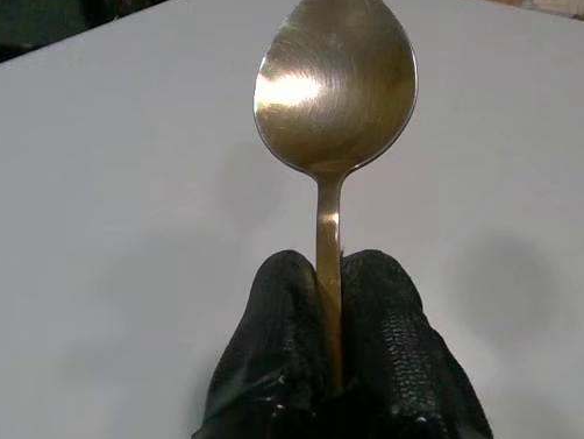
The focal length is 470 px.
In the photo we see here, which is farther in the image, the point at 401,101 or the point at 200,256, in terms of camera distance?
the point at 200,256

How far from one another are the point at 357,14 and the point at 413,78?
2.2 centimetres

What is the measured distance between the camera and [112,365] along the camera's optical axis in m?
0.19

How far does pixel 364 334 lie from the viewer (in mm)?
71

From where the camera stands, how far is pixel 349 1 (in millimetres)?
124

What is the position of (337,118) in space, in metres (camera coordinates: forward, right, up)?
(0.120, 0.012, 0.026)

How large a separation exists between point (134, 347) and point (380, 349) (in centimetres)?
15.3

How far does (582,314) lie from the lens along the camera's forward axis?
0.688 feet

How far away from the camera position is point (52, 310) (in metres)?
0.20

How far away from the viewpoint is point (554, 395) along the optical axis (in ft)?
0.60

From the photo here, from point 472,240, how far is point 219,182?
141mm

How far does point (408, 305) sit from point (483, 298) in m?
0.16

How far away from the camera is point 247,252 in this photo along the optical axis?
0.23 metres

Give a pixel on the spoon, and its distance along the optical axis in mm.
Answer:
[336,80], 122 mm

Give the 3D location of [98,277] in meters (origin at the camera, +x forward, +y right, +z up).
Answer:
(0.219, -0.091, -0.027)

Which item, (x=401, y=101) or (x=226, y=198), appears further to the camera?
(x=226, y=198)

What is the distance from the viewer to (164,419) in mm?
172

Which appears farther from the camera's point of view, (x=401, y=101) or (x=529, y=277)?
(x=529, y=277)
